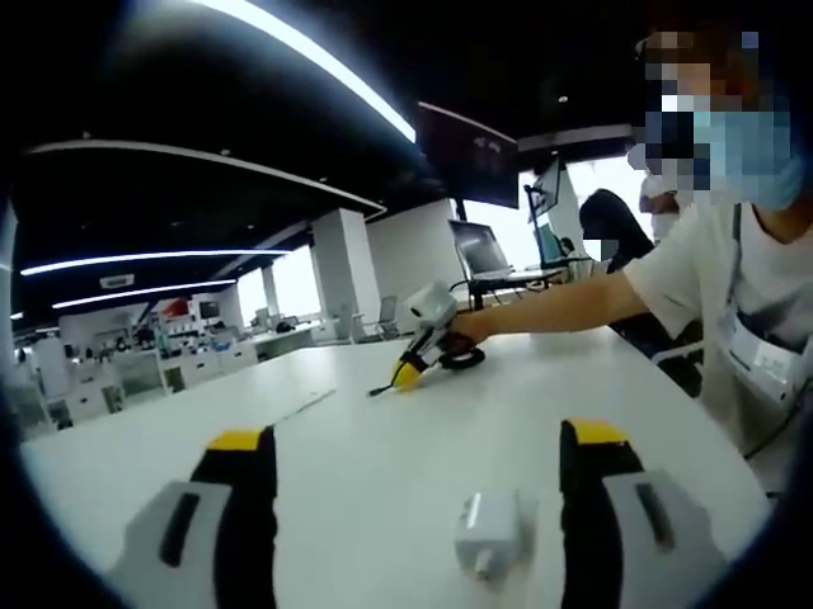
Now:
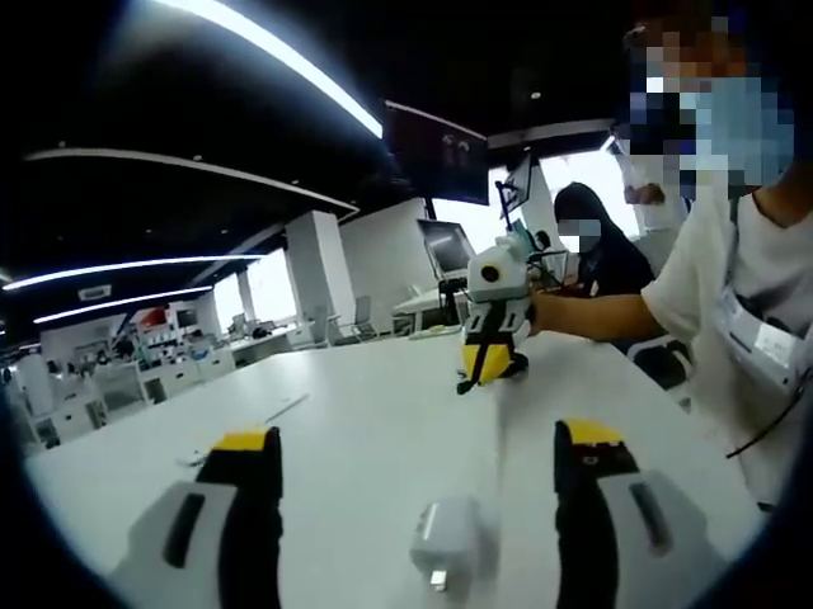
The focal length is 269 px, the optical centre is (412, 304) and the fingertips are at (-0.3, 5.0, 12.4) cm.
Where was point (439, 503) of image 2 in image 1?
[481, 492]
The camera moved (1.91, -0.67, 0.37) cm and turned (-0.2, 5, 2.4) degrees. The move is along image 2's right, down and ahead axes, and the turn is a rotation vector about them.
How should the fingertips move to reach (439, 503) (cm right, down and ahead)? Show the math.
In image 1: (481, 492)
Lens distortion: too large to triangulate
Estimated depth ≈ 13.7 cm
Right of the camera ≈ 1.7 cm
Down from the camera ≈ 12.8 cm
Offset = (right, down, depth) − fingertips = (1.7, 12.8, 13.7) − (-0.3, 5.0, 12.4) = (2.0, 7.8, 1.3) cm
Between the fingers? no
